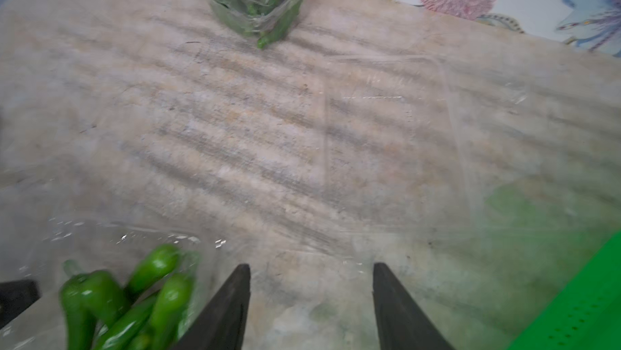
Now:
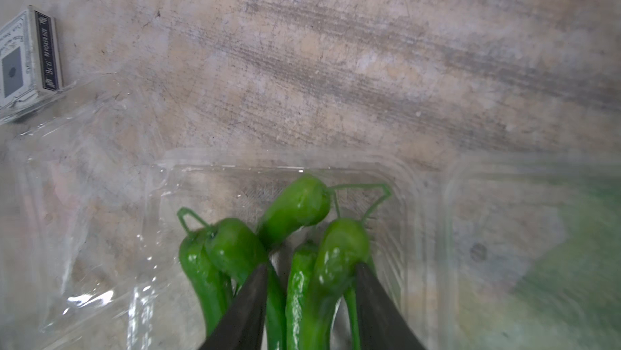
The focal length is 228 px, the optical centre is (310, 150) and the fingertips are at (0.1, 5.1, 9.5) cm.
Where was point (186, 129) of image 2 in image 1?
[96, 208]
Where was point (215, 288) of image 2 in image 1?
[80, 320]
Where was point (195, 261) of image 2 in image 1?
[69, 297]
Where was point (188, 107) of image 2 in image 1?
[102, 191]
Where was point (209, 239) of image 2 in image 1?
[81, 283]
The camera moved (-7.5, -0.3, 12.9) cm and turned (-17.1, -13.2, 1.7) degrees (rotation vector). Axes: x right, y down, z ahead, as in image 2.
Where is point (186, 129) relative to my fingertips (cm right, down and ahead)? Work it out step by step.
Same point in image 1: (96, 208)
Lens distortion: small, but non-square pixels can throw off triangulation
Depth ~ 18.2 cm
Right of the camera = (x - centre x) * depth / focal length = (186 - 310) * 18.2 / 228 = -9.9 cm
Down from the camera = (y - centre y) * depth / focal length = (129 - 150) * 18.2 / 228 = -1.7 cm
Offset = (right, down, depth) - fingertips = (-9.9, -1.7, 18.2) - (0.1, 5.1, 9.5) = (-10.0, -6.8, 8.7) cm
Between the fingers? no
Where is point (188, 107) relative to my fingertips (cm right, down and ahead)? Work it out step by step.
Same point in image 1: (102, 191)
Lens distortion: small, but non-square pixels can throw off triangulation
Depth ~ 18.4 cm
Right of the camera ~ -9.8 cm
Down from the camera ~ -3.3 cm
Offset = (right, down, depth) - fingertips = (-9.8, -3.3, 18.4) - (0.1, 5.1, 9.5) = (-9.9, -8.4, 8.9) cm
Between the fingers? no
